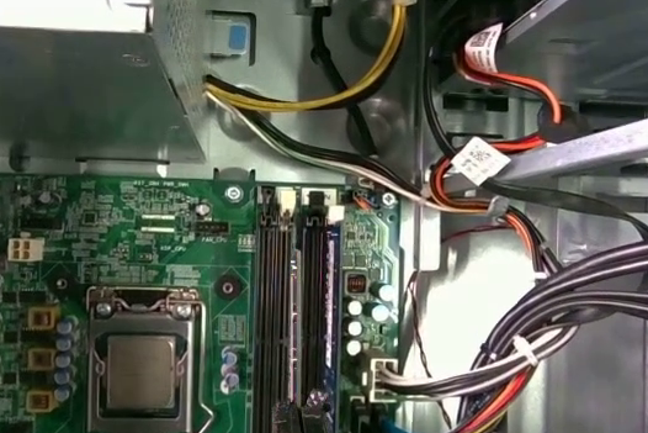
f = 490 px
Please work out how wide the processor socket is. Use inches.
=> 1.2
